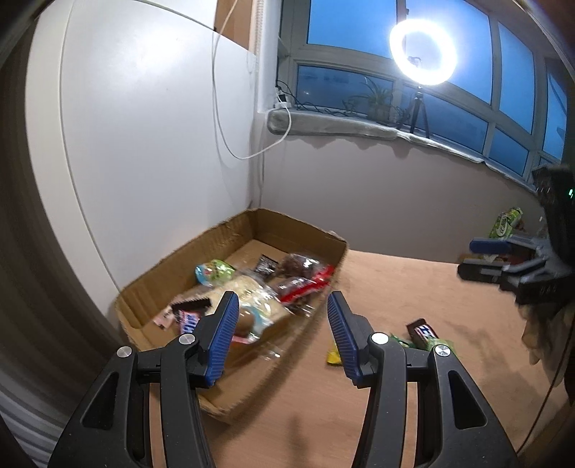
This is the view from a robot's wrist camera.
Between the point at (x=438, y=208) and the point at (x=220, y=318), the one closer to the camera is the point at (x=220, y=318).
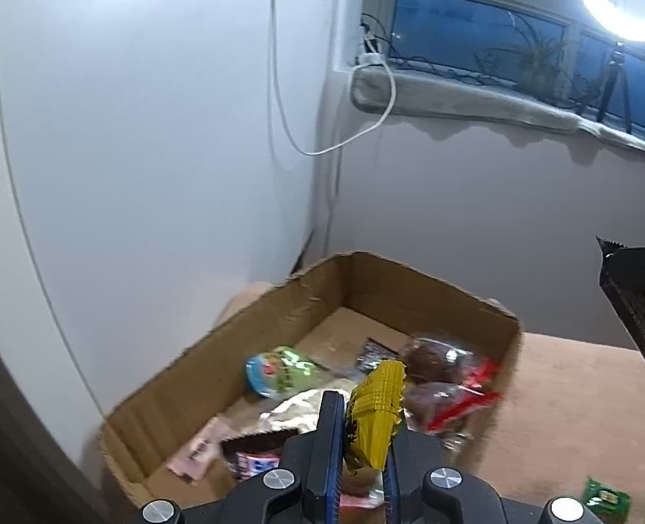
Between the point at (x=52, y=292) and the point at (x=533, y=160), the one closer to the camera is the point at (x=52, y=292).
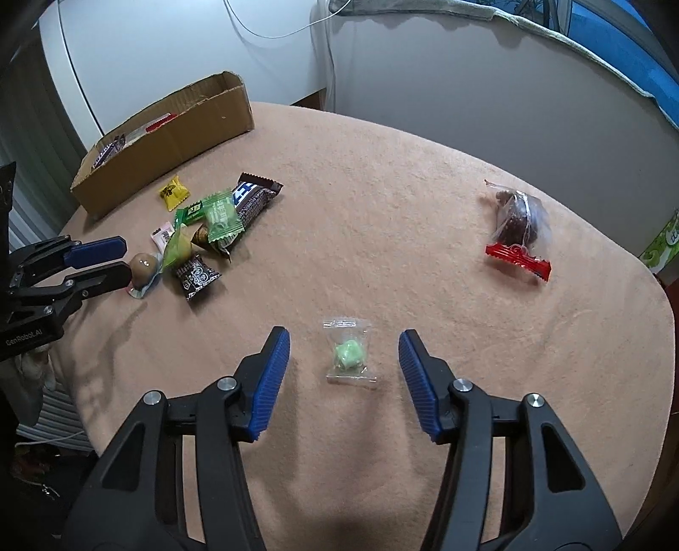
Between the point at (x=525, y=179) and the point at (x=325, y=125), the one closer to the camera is the point at (x=325, y=125).
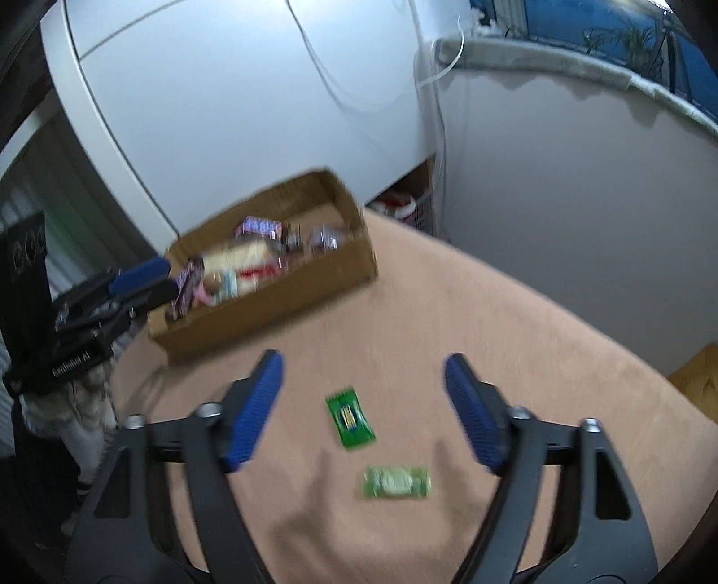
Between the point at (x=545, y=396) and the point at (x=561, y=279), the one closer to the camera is the point at (x=545, y=396).
